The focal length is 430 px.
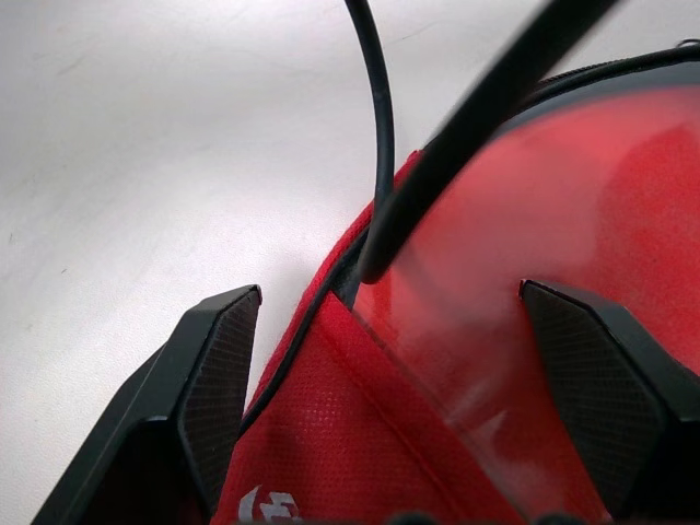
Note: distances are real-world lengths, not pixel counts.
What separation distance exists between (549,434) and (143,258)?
14.0 centimetres

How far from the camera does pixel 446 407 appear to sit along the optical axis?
95 millimetres

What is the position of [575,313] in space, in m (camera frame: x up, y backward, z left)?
(-0.010, -0.081, -0.043)

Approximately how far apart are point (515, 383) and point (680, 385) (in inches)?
1.45

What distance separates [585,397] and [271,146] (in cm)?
13.9

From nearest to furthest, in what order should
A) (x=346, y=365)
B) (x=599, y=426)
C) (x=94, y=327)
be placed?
(x=599, y=426) → (x=346, y=365) → (x=94, y=327)

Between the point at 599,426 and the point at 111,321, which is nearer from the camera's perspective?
the point at 599,426

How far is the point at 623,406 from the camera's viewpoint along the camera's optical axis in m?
0.067

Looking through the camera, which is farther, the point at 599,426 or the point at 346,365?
the point at 346,365

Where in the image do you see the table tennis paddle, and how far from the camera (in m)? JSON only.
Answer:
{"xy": [592, 197], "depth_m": 0.114}

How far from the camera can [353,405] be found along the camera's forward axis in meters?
0.096

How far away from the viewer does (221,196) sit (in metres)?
0.165

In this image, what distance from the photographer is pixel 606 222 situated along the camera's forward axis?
11.0 centimetres

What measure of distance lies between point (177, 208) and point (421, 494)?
13.2cm

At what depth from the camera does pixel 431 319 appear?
4.12 inches

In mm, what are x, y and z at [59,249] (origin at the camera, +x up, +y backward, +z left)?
(4, -168, 112)

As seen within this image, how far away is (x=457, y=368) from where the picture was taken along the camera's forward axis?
99 mm

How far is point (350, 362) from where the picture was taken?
0.329ft
